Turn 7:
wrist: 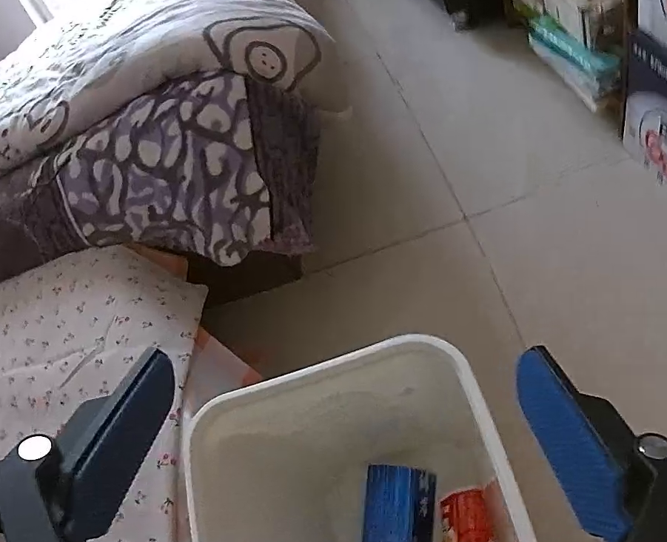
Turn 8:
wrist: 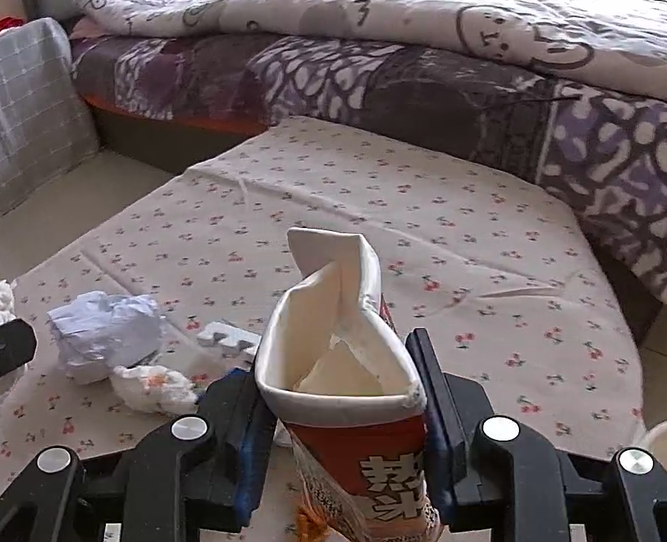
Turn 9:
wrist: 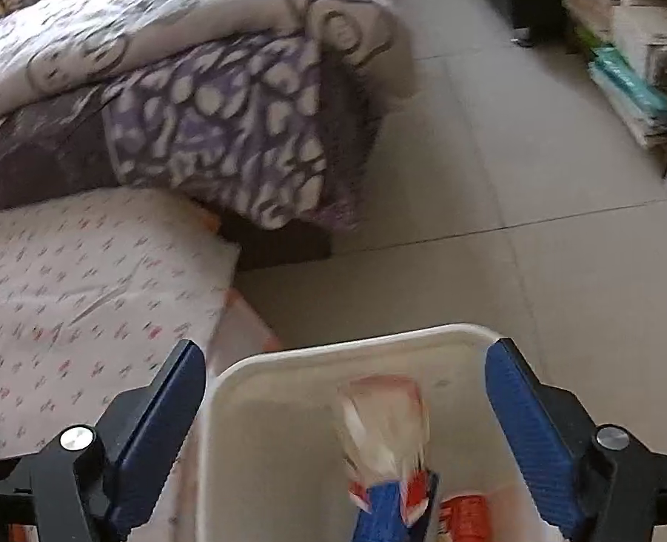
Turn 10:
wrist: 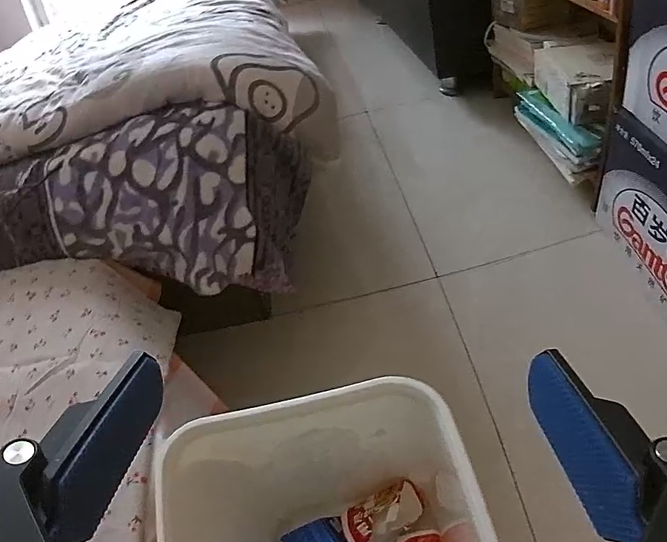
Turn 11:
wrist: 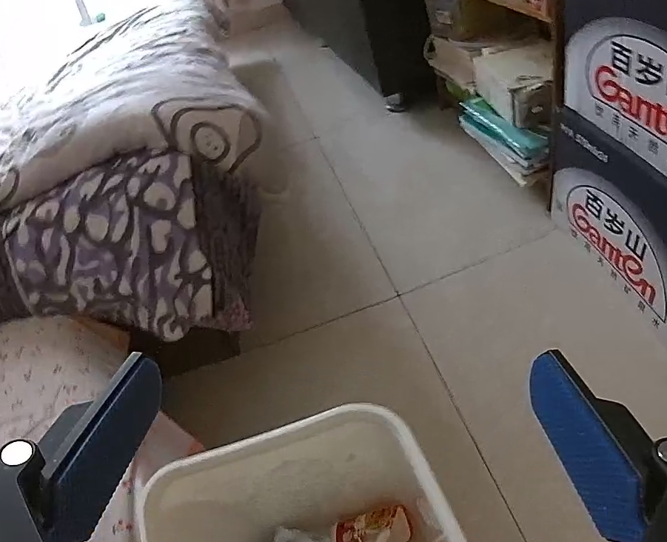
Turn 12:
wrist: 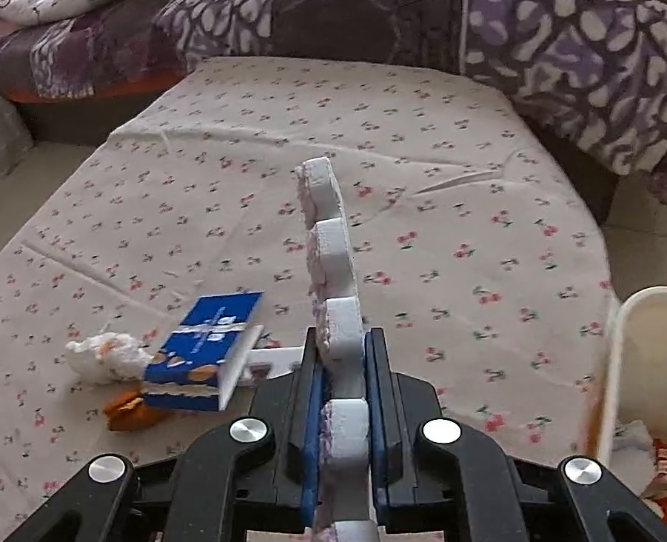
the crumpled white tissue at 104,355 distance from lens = 12.1 inches
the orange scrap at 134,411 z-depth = 11.3 inches
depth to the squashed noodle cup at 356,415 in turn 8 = 3.3 inches
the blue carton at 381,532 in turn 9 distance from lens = 15.3 inches
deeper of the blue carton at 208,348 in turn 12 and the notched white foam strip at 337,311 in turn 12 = The blue carton
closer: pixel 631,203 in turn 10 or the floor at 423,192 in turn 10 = Pixel 631,203 in turn 10
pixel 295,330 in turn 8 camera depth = 4.3 inches
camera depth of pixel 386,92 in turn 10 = 47.3 inches
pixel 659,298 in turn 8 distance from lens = 16.6 inches
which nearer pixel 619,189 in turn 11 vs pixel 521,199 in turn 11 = Pixel 619,189 in turn 11
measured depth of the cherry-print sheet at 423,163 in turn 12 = 15.4 inches
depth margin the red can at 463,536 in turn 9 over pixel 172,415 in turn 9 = 11.9 inches
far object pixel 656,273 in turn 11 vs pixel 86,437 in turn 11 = Pixel 656,273 in turn 11
